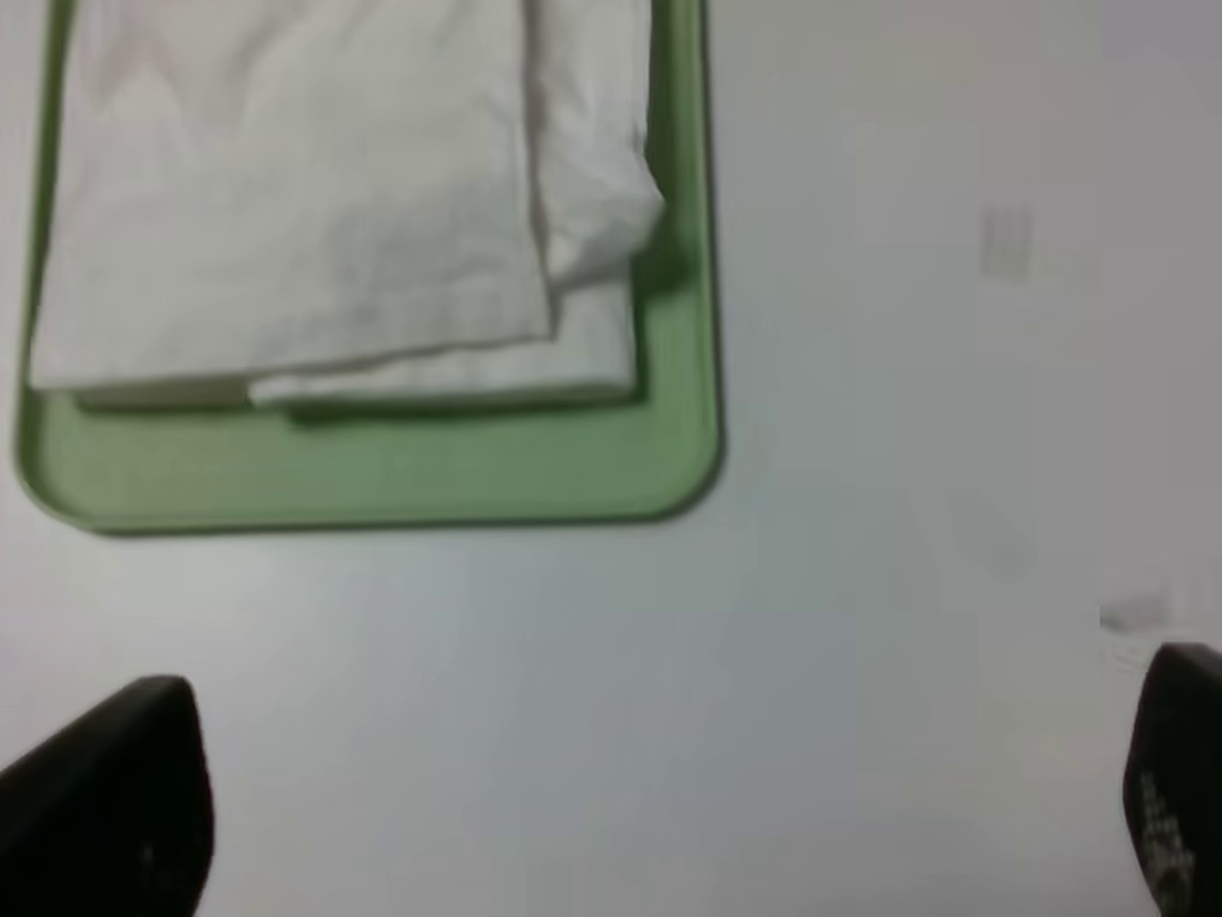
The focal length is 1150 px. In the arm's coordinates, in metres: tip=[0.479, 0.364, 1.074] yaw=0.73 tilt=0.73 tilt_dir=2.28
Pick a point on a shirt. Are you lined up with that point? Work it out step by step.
Shirt: at (327, 191)
Where the gripper would land if lowered vertically: (611, 823)
Error right in the image ≈ -0.107 m
Error up in the image ≈ 0.227 m
Image right, in the arm's axes = (cos(yaw), sin(yaw)) = (cos(0.73), sin(0.73)) = (0.745, 0.667)
Image up, in the arm's axes = (-sin(yaw), cos(yaw)) = (-0.667, 0.745)
Move = error right × image right + error up × image up = -0.107 × (0.745, 0.667) + 0.227 × (-0.667, 0.745) = (-0.231, 0.098) m
Target = tip + move = (0.479, 0.364) + (-0.231, 0.098) = (0.248, 0.462) m
Distance to move = √((-0.231)² + 0.098²) = 0.251 m
Lined up (within 0.02 m)? 0.251 ≥ 0.02, so no
